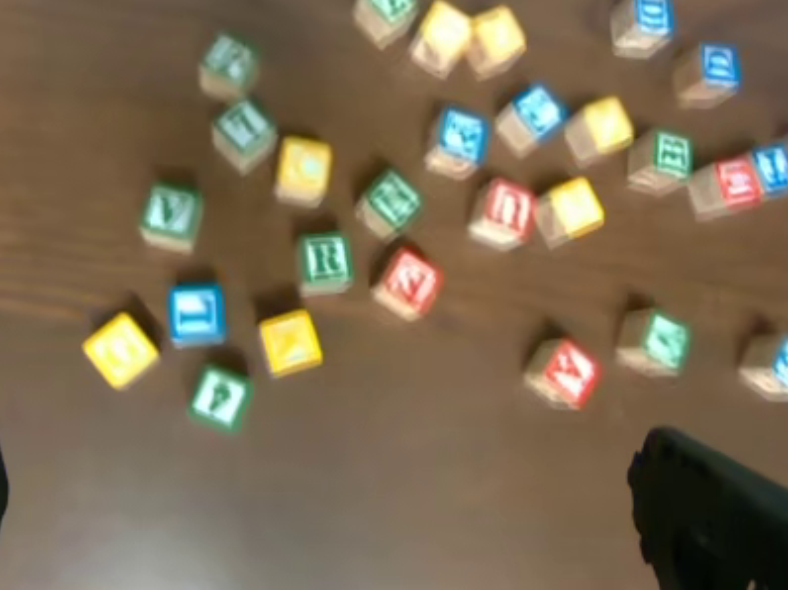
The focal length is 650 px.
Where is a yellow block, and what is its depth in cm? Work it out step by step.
Pixel: (121, 353)
Edge pixels: (101, 327), (139, 375)
Size in the image = sqrt((139 - 101)^2 + (375 - 327)^2) = 61 px
Actual size ≈ 3.5 cm
Depth = focal length * actual size / size in the image = 650 * 3.5 / 61 = 37.3 cm
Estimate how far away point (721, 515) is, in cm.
7.6
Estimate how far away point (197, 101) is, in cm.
43.4
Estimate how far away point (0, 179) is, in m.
0.402
